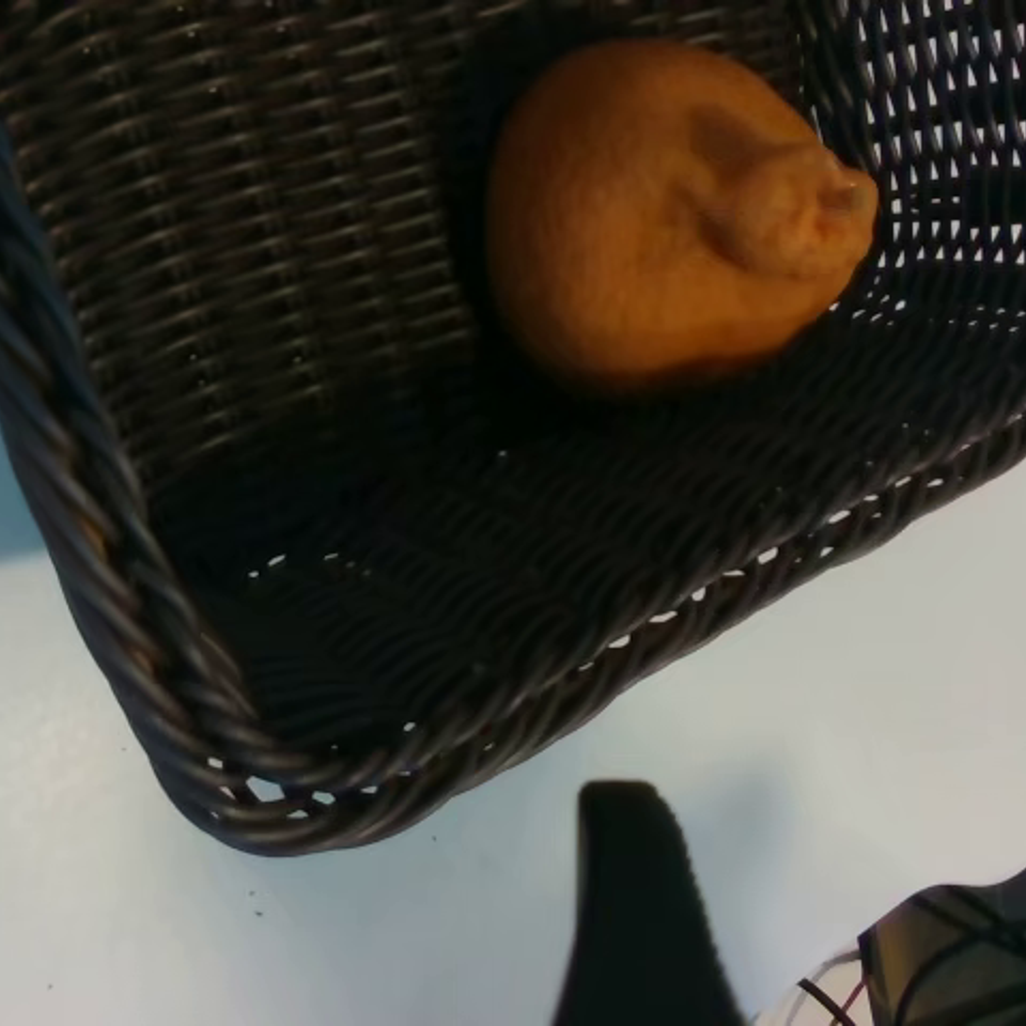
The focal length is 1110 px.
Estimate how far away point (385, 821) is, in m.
0.144
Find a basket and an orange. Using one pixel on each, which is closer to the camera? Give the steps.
Basket: at (7, 343), depth: about 12.4 cm
Orange: at (663, 214), depth: about 17.9 cm
Comparison: 12.4 < 17.9
Closer: basket
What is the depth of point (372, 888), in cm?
21.7
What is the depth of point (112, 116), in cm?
16.2
